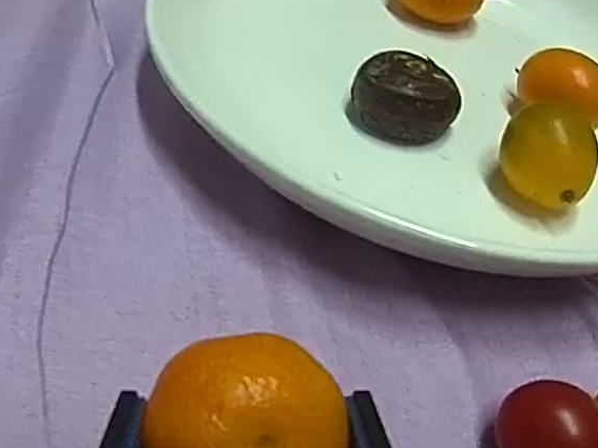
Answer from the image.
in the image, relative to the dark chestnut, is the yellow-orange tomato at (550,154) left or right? Right
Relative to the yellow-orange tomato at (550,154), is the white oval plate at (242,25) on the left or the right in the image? Left
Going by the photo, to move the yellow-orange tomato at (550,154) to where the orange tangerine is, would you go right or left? Left
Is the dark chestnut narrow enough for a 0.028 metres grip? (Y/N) N
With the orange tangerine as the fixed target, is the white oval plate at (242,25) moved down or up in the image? Down
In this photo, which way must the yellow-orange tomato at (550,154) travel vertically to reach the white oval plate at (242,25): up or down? Up
